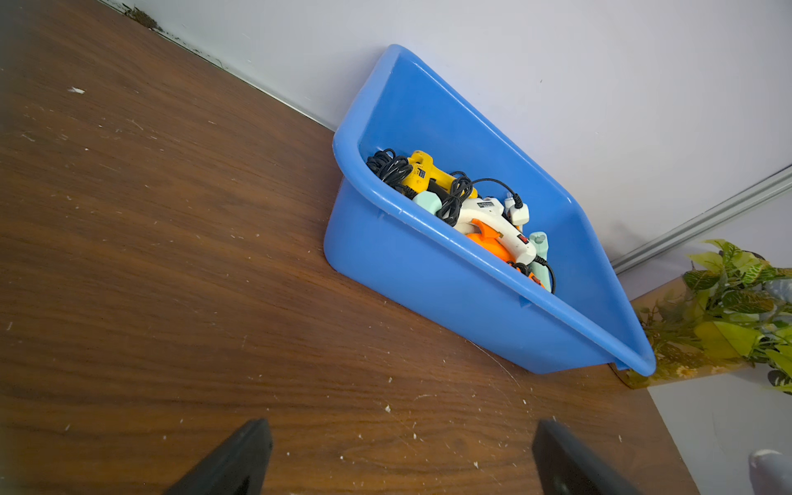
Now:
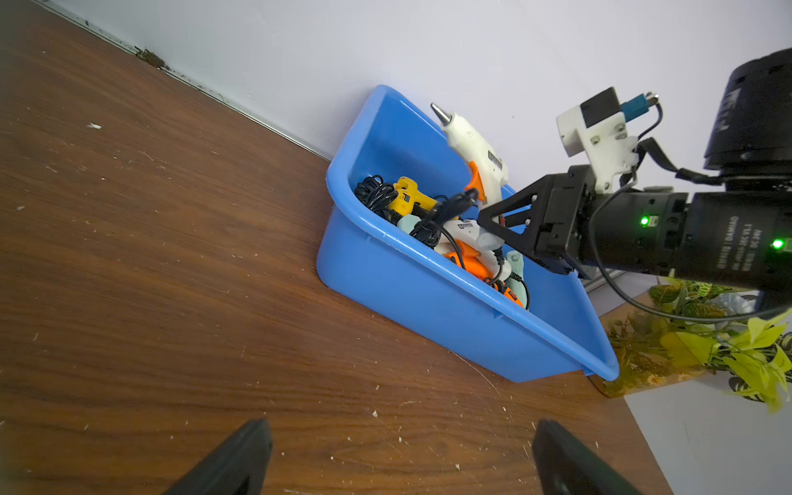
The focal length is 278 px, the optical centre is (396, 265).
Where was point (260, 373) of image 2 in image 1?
[263, 365]
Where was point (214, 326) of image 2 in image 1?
[212, 313]
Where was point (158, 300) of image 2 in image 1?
[149, 284]
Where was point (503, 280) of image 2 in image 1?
[526, 264]
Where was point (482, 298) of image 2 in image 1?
[509, 284]
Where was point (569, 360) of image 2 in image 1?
[601, 352]
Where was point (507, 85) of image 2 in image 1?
[537, 42]
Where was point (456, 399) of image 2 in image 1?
[473, 392]
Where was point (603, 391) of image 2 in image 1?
[626, 382]
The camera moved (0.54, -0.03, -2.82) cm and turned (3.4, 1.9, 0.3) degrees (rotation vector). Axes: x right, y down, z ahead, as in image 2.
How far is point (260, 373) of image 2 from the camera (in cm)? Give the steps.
Match in image 1: (263, 365)
Lens distortion: small, but non-square pixels can throw off triangulation
Depth ≈ 22.9 cm
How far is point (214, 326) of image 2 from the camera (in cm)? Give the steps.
Match in image 1: (212, 313)
Lens distortion: small
With the camera's turn undone = (212, 313) rotated by (-3.4, -1.9, -0.3) degrees = (196, 333)
Parallax in x = 196 − 214 = -18 px
Pixels from centre = 196 − 396 = -200 px
Depth = (focal length × move right − pixels from centre × move ahead) / parallax = (278 × 0.54 − (-200) × (-2.82)) / (-18) = (150.12 − 564) / (-18) = -413.88 / (-18) = 23.0 cm
